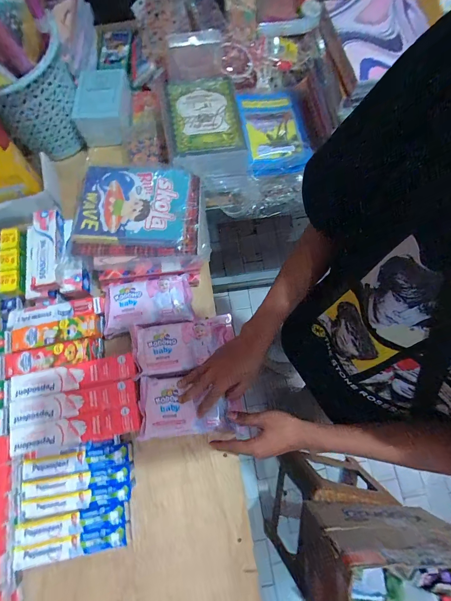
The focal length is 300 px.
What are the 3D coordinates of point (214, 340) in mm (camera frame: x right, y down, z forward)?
(-20, 75, 576)

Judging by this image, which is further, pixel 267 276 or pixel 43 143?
pixel 267 276

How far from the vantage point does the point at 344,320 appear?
422 mm

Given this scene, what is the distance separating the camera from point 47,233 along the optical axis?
60.4cm

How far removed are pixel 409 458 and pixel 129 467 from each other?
1.487 feet

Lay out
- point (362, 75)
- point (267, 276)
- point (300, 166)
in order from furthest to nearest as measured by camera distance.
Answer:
point (267, 276), point (300, 166), point (362, 75)

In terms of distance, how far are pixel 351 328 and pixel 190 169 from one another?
0.438 meters

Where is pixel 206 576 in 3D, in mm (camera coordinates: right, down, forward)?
(-32, 482, 529)

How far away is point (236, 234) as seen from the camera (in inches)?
58.42

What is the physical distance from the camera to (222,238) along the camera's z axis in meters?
1.473

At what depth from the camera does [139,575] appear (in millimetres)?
542

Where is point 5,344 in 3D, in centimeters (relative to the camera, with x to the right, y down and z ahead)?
(-41.8, 8.3, 57.5)

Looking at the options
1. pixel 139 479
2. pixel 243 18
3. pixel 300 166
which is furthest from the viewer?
pixel 243 18

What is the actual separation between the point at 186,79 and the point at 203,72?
0.153 feet

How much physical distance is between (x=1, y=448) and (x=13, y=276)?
318 millimetres

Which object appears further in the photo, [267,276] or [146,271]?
[267,276]

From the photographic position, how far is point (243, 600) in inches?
20.07

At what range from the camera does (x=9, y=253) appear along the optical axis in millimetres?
626

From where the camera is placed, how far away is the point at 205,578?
528 millimetres

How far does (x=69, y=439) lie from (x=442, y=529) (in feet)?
2.729

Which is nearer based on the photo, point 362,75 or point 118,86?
point 362,75

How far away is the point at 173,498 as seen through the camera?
1.850 ft

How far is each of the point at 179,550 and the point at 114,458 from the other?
201mm
